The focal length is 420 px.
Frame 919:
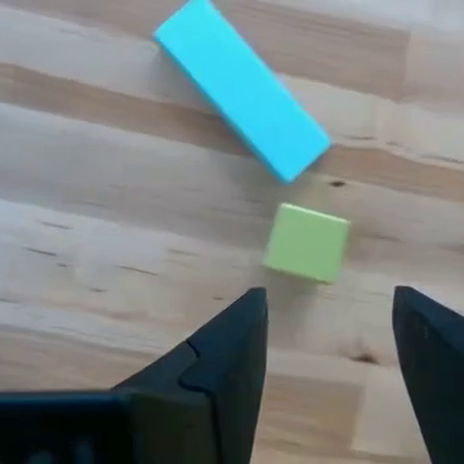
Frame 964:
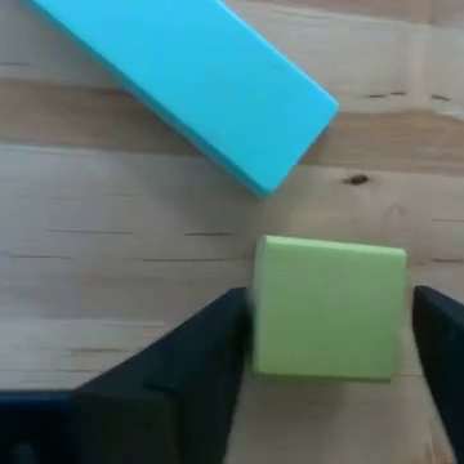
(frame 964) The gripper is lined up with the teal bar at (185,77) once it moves 1.5 inches left and 2.2 inches up.
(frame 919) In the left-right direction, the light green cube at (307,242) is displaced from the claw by 0.2 inches left.
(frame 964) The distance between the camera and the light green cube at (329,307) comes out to 3.5 inches.
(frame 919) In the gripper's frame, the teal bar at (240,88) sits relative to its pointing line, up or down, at 2.0 inches up.
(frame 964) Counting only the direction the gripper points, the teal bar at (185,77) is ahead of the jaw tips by 0.4 inches.
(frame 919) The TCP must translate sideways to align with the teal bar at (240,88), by 1.4 inches left.
